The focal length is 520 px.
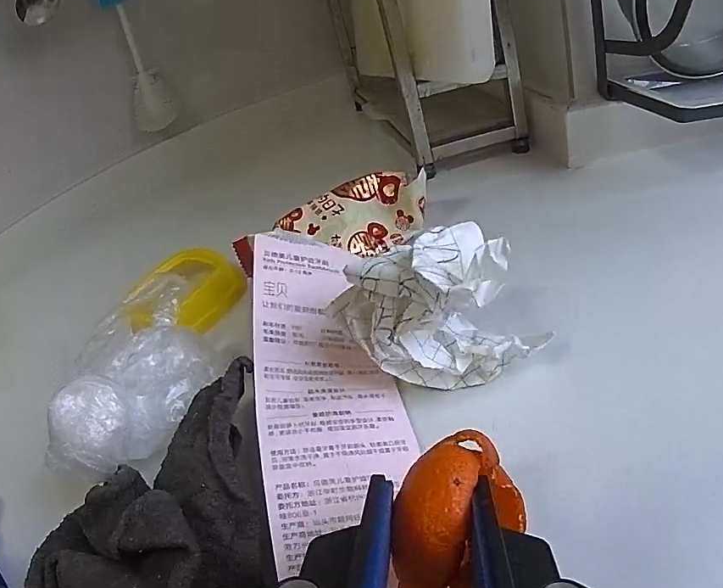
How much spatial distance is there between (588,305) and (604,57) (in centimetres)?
17.3

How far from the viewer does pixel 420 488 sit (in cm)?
10.8

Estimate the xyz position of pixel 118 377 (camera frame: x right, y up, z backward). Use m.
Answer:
(-0.098, -0.030, -0.191)

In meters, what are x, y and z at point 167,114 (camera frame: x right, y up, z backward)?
(-0.198, 0.186, -0.482)

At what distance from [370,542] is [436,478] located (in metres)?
0.027

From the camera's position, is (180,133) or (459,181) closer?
(459,181)

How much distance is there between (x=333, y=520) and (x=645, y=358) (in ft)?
0.430

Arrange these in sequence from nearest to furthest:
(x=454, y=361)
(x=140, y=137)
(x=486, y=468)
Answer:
(x=486, y=468), (x=454, y=361), (x=140, y=137)

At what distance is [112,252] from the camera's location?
16.32 inches

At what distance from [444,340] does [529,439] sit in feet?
0.153

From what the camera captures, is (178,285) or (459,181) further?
(459,181)

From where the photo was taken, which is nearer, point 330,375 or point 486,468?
point 486,468

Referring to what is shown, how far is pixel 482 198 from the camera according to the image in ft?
1.002

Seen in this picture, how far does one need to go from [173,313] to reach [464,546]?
18.6 centimetres

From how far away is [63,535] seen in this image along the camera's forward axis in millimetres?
149

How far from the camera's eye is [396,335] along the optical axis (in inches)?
7.04

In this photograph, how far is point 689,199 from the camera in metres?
0.257

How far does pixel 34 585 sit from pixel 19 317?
0.321 m

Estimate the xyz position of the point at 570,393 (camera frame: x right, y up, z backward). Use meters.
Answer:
(0.076, -0.035, -0.176)

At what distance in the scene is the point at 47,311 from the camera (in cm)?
36.9

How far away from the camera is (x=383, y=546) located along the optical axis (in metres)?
0.087

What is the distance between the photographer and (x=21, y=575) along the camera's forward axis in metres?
0.174

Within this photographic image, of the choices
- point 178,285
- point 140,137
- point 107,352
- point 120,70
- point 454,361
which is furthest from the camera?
point 140,137
